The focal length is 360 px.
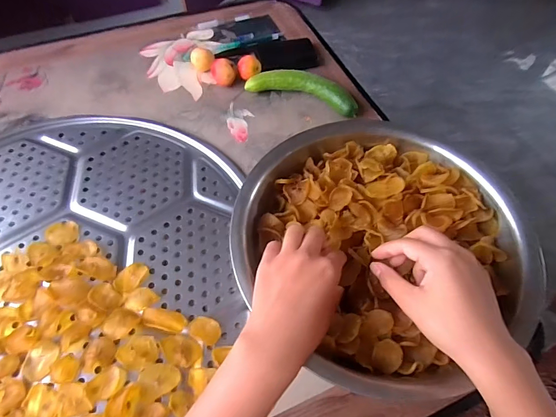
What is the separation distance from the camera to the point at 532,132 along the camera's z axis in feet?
5.989

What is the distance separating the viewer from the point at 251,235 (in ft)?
1.282

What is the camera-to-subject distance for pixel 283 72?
0.584 m

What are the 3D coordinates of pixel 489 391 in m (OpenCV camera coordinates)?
(0.153, 0.133, 0.260)

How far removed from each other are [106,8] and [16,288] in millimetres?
2034

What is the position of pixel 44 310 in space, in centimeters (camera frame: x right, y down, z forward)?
(-26.4, 11.5, 40.4)

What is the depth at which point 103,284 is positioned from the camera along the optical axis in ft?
1.372

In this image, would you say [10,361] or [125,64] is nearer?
[10,361]

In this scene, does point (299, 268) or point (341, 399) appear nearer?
point (299, 268)

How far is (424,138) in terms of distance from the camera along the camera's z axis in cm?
142.0

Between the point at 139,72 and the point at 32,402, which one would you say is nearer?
the point at 32,402

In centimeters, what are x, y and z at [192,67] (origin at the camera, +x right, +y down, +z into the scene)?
(-15.3, -25.0, 63.8)

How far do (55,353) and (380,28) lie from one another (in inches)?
91.29

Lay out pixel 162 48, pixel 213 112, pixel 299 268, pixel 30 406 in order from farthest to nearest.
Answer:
1. pixel 162 48
2. pixel 213 112
3. pixel 30 406
4. pixel 299 268

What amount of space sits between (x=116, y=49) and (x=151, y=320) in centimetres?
51.5

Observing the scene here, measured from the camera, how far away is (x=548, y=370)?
62.0cm

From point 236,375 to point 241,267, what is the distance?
0.361ft

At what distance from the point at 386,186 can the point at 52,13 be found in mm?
2080

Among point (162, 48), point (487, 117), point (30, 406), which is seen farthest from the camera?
point (487, 117)

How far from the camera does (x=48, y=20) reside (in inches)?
70.30

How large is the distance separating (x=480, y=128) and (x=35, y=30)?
2.376 m

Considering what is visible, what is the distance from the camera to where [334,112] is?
581mm

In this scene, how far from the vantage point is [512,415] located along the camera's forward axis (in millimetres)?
254
